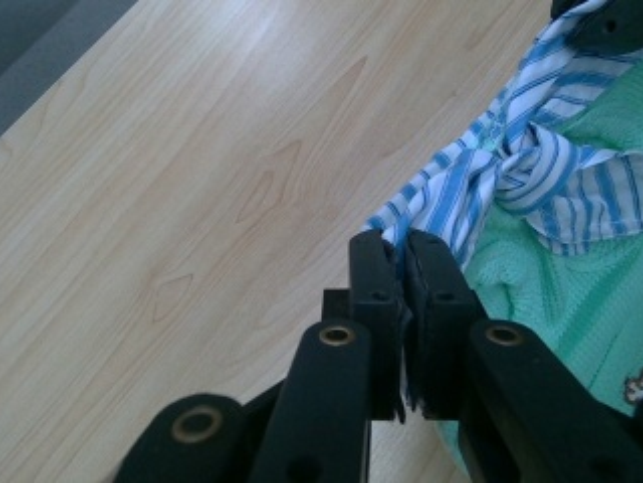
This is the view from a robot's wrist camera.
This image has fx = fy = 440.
Measured from the camera, the farther of the spot at x=463, y=314 and the spot at x=23, y=174 is the spot at x=23, y=174.
Measured from the camera, the farther of the spot at x=121, y=433 and the spot at x=99, y=27 is the spot at x=99, y=27.
The camera sees the spot at x=380, y=159 at a depth of 24.7 centimeters.
